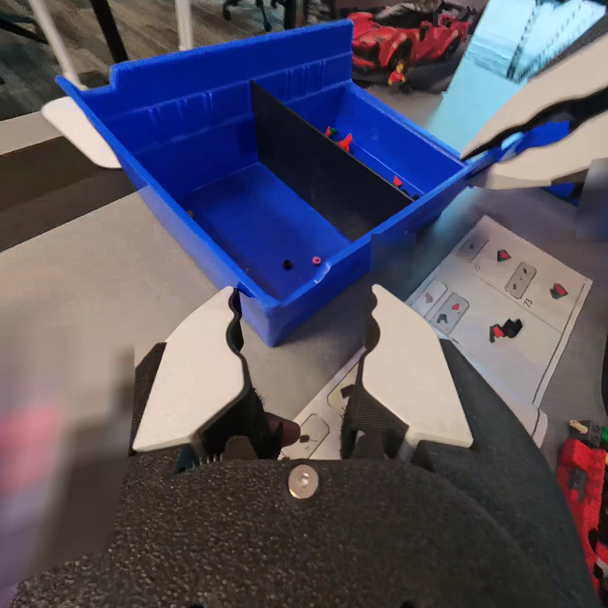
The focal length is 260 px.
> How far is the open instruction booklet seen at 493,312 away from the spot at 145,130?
33.9 centimeters
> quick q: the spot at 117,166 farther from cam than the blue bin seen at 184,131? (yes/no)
Yes
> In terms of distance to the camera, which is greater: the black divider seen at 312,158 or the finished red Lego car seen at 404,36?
The finished red Lego car
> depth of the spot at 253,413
8.1 centimeters
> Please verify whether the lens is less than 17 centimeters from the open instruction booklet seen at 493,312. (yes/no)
No
